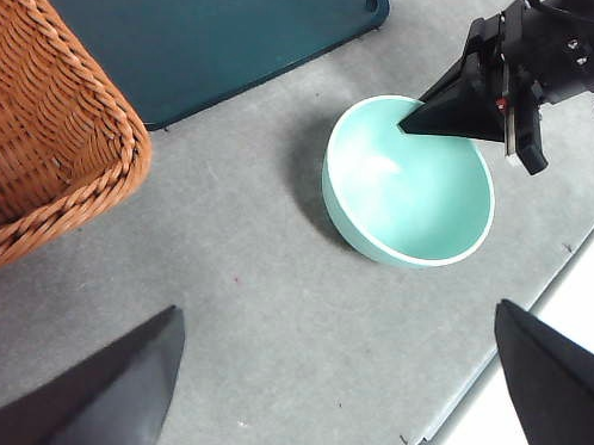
1. What left/right and up/down correction puts the tray located at (196, 2) dead ahead of the jaws in centimeters? Reply in plain English.
The alignment correction needed for the tray located at (196, 2) in the tool frame is 11.0 cm left and 5.8 cm up.
2. How far must the end effector move forward until its tips are level with the tray located at (196, 2) in centimeters? Reply in plain English.
The gripper's remaining advance to be level with the tray located at (196, 2) is 32.4 cm.
